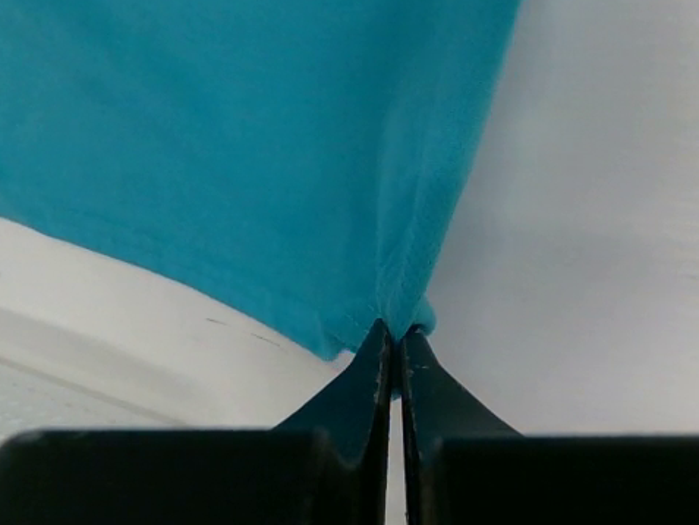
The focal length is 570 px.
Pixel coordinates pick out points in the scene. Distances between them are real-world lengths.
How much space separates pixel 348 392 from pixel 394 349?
28 millimetres

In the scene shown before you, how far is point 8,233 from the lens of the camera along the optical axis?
30.2 cm

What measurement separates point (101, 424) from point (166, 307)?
0.069 m

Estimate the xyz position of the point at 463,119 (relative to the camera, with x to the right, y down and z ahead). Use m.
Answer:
(0.035, -0.044, 0.172)

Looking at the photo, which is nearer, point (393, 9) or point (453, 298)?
point (393, 9)

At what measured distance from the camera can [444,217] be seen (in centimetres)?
18.5

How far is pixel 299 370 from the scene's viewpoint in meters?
0.242

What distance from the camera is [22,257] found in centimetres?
30.3

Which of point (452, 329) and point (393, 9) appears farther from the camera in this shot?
point (452, 329)

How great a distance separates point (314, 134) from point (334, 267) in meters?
0.049

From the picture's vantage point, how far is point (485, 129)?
174mm

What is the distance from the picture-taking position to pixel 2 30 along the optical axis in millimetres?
254

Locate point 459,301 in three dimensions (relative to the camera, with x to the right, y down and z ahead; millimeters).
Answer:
(39, 13, 196)

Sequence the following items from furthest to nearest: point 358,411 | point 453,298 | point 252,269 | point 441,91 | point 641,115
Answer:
point 252,269 → point 453,298 → point 441,91 → point 641,115 → point 358,411

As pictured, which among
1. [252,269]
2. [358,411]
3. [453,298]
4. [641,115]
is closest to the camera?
[358,411]

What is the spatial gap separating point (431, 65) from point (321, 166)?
5.4cm

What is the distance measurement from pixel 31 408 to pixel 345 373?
234mm

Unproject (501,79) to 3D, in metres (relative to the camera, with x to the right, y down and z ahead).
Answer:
(0.046, -0.055, 0.167)

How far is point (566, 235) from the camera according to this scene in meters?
0.172

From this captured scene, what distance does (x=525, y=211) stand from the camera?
0.578 ft

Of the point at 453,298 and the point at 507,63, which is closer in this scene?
the point at 507,63

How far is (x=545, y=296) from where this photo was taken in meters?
0.181

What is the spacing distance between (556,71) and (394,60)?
51 mm
